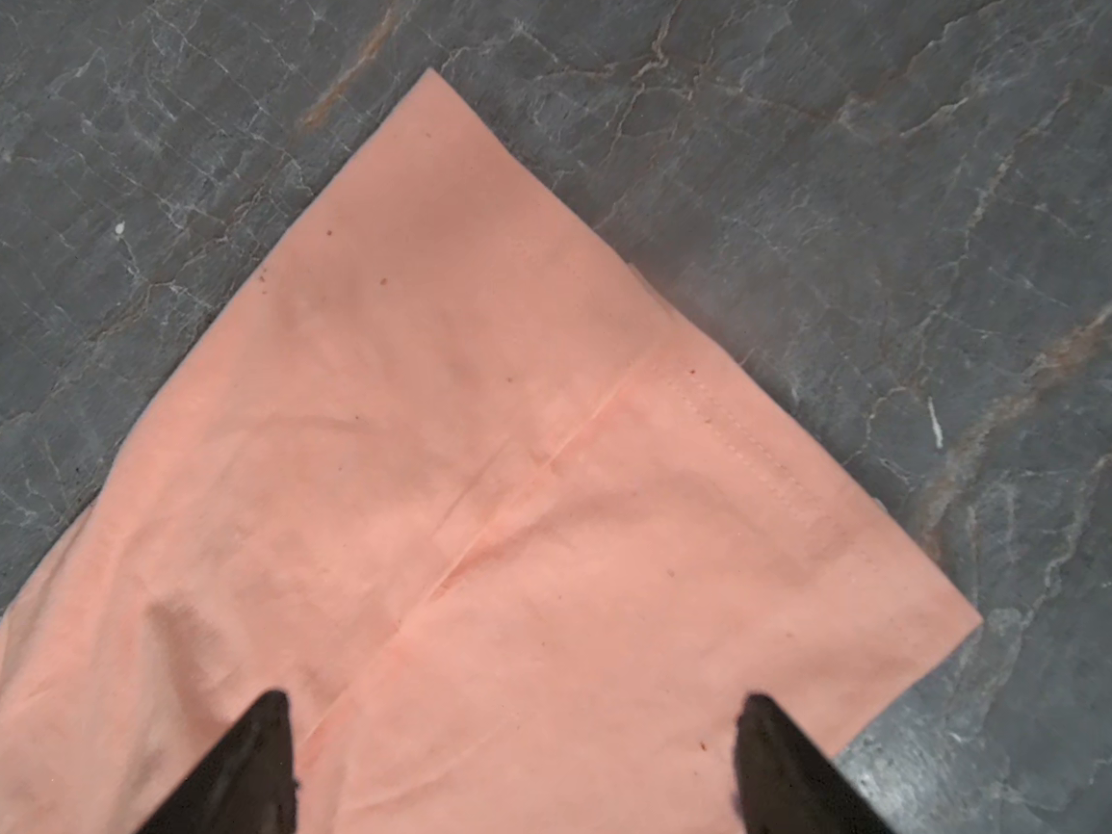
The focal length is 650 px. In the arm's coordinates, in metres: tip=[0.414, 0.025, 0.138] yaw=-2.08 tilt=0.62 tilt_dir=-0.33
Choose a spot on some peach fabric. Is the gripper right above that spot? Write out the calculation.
Peach fabric: at (457, 506)
Going straight down, the gripper lands at: (557, 567)
Offset right in the image ≈ -0.034 m
Offset up in the image ≈ 0.019 m
Image right, in the arm's axes = (cos(yaw), sin(yaw)) = (cos(-2.08), sin(-2.08)) = (-0.487, -0.873)
Image up, in the arm's axes = (-sin(yaw), cos(yaw)) = (0.873, -0.487)
Move = offset right * image right + offset up * image up = -0.034 * (-0.487, -0.873) + 0.019 * (0.873, -0.487) = (0.033, 0.020) m
New position = tip + move = (0.414, 0.025) + (0.033, 0.020) = (0.447, 0.045) m
Distance to move = sqrt(0.033^2 + 0.020^2) = 0.039 m
Lined up (within 0.02 m)? 0.039 >= 0.02, so no
